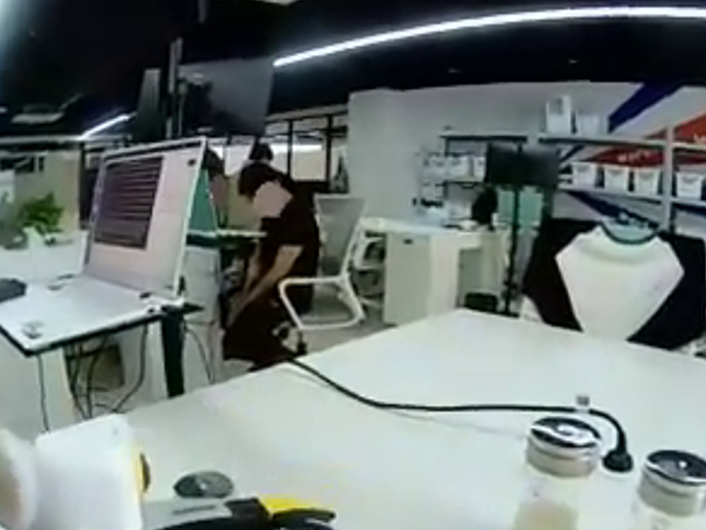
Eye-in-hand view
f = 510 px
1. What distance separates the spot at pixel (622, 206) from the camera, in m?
4.593 m
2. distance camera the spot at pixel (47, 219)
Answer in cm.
272.2 cm
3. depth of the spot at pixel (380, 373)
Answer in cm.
78.7 cm
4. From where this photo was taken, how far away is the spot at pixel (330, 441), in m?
0.560 m
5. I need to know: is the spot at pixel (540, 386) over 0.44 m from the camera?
yep
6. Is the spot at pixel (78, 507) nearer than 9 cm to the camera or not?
nope
